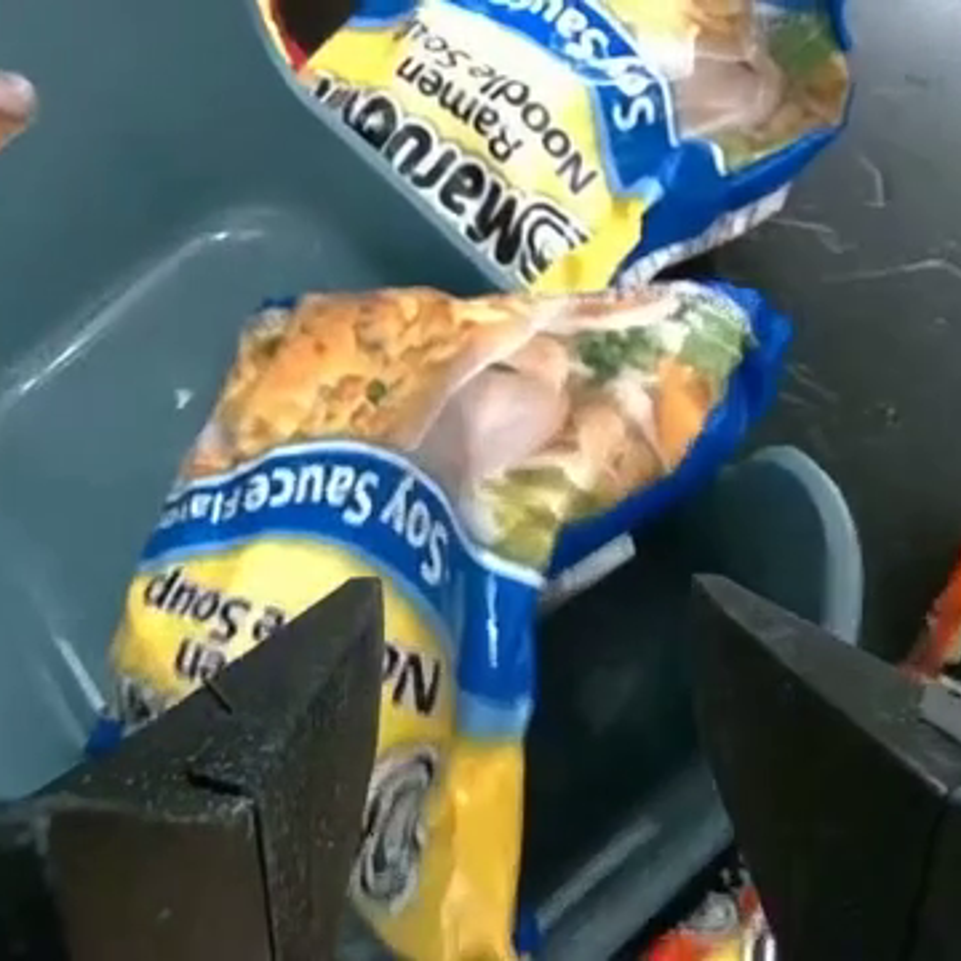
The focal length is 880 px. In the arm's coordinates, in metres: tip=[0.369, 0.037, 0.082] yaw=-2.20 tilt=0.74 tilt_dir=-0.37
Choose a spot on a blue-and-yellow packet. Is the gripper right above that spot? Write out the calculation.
Blue-and-yellow packet: pixel (423, 508)
Going straight down, the gripper lands at: (555, 624)
Gap right in the image ≈ -0.021 m
Gap up in the image ≈ 0.021 m
Image right, in the arm's axes = (cos(yaw), sin(yaw)) = (cos(-2.20), sin(-2.20)) = (-0.589, -0.808)
Image up, in the arm's axes = (-sin(yaw), cos(yaw)) = (0.808, -0.589)
Move = gap right × image right + gap up × image up = -0.021 × (-0.589, -0.808) + 0.021 × (0.808, -0.589) = (0.029, 0.005) m
Target = tip + move = (0.369, 0.037) + (0.029, 0.005) = (0.398, 0.042) m
Length of the move = √(0.029² + 0.005²) = 0.029 m
Lined up (within 0.02 m)? 0.029 ≥ 0.02, so no
